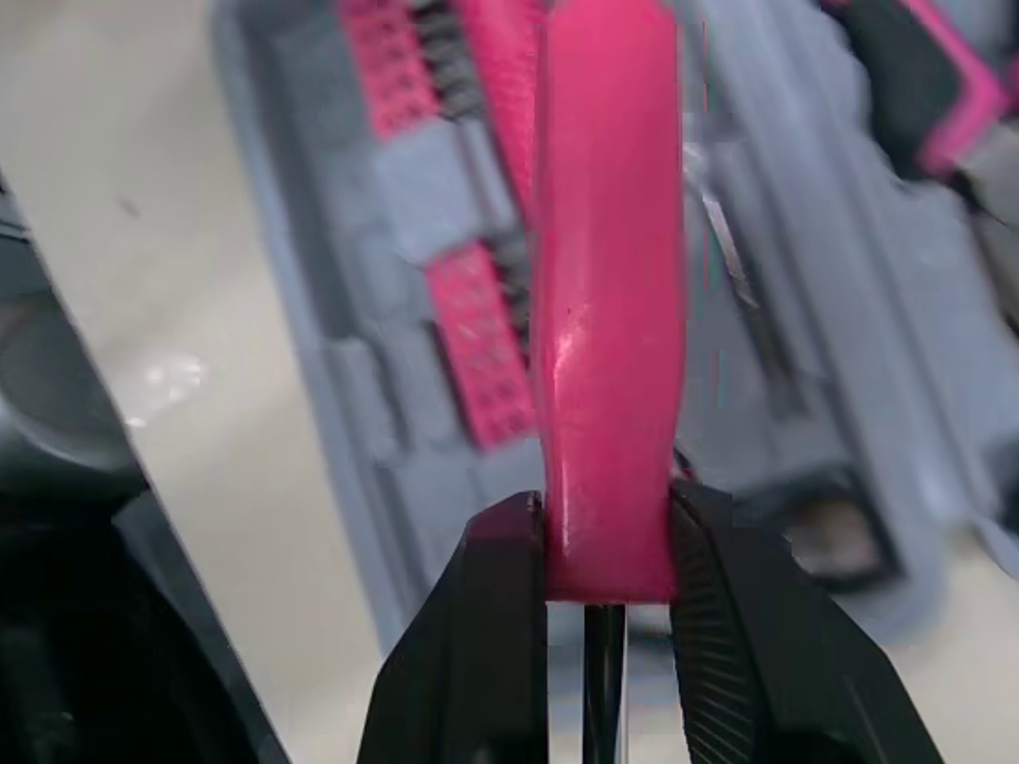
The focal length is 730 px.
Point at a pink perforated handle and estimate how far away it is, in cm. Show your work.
Position in the image: (609, 298)
Edges: (535, 298), (685, 298)
Size in the image = 685 - 535 = 150 px
True size ≈ 1.9 cm
Depth = focal length * true size / size in the image = 730 * 1.9 / 150 = 9.2 cm
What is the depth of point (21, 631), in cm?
24.5
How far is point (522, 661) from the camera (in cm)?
6.4
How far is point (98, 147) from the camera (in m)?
0.22
